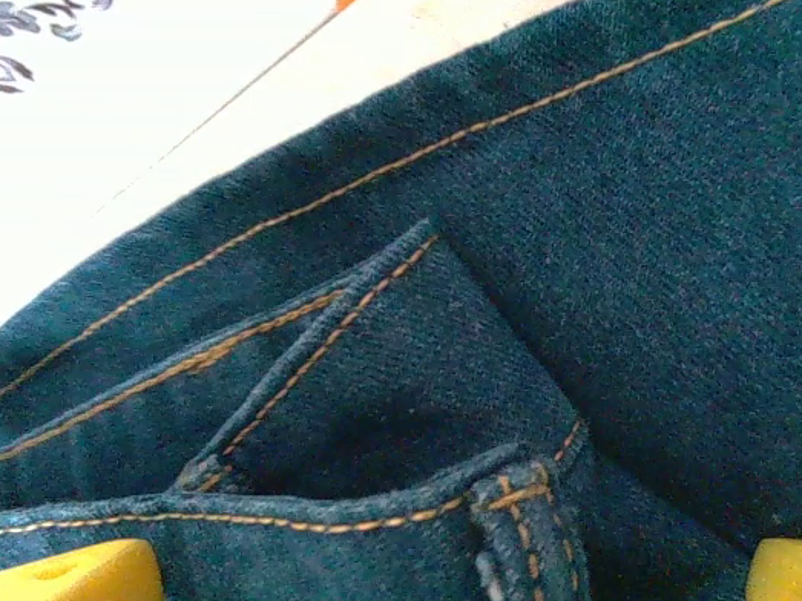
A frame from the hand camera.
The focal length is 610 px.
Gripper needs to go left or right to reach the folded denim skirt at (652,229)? Measured against the claw, the folded denim skirt at (652,229) lies right.
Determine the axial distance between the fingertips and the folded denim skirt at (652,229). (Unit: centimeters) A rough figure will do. Looking down the gripper's axis, the fingertips are behind the folded denim skirt at (652,229) by 4 cm.
